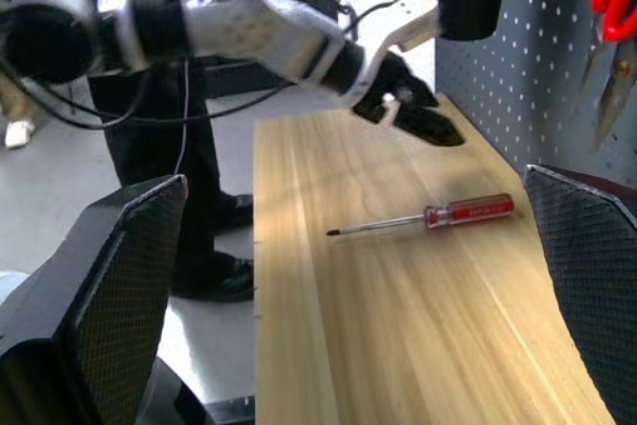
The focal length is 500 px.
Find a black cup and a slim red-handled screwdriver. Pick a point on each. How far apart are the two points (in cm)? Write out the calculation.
Black cup: pixel (466, 5), depth ~ 41.7 cm
Slim red-handled screwdriver: pixel (495, 206), depth ~ 45.5 cm
Difference in the image plane ~ 17.7 cm
Depth difference = 45.5 - 41.7 = 3.8 cm
Total distance = sqrt(difference in the image plane**2 + depth difference**2) = sqrt(17.7**2 + 3.8**2) = 18.1 cm
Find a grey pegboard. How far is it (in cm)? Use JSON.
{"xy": [514, 82], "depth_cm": 50.3}
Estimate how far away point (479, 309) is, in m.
0.362
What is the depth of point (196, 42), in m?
0.378
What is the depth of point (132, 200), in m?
0.081
